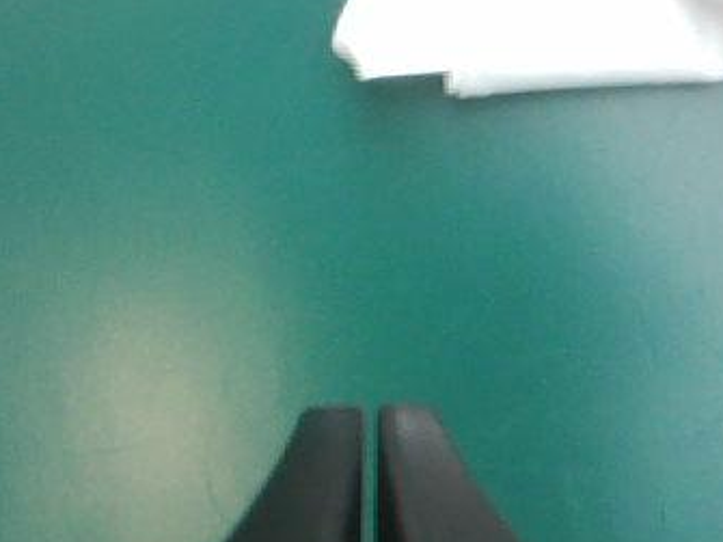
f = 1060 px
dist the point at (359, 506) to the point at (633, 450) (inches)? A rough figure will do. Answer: 8 inches
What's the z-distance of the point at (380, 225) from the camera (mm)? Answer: 291 millimeters
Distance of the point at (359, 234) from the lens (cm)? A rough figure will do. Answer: 29 centimeters
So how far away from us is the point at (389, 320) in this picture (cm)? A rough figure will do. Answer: 29 centimeters
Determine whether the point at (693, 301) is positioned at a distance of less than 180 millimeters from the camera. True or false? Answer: false
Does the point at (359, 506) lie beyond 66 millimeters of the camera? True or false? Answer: true
